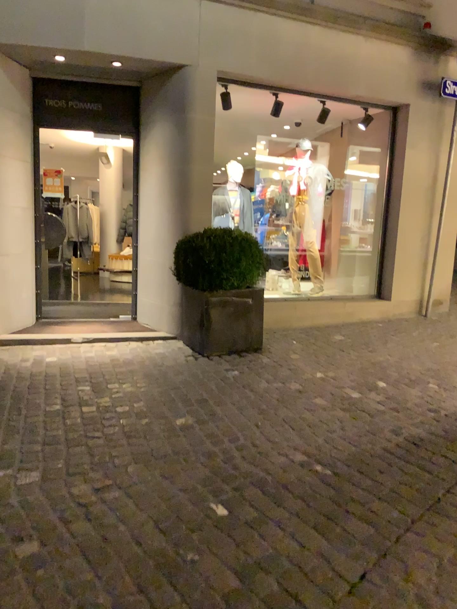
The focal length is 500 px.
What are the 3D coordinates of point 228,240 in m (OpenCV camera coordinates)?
(0.01, -0.50, 4.40)

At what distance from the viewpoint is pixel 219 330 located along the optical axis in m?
4.47

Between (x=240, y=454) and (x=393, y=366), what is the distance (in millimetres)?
2101

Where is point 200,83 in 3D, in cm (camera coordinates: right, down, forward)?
(-26, -205, 482)

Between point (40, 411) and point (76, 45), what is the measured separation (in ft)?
10.5

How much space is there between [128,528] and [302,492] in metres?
0.80

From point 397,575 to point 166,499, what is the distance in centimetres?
99

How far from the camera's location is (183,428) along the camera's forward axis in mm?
3014

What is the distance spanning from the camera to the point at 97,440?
2.81 meters

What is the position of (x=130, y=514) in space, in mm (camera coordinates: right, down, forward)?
(-409, 915, 2137)

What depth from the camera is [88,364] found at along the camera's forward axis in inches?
166

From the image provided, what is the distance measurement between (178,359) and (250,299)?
83 centimetres

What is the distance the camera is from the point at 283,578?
180cm

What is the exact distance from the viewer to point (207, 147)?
4891mm

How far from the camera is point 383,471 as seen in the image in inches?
100

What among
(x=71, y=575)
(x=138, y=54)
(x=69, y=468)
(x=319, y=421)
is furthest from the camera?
(x=138, y=54)

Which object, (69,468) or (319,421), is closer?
(69,468)

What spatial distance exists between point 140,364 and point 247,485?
2.10 m

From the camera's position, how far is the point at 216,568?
6.01ft

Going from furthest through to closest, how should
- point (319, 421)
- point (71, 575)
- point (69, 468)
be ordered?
point (319, 421) > point (69, 468) > point (71, 575)

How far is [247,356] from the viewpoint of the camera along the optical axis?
4516 millimetres

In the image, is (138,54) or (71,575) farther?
(138,54)
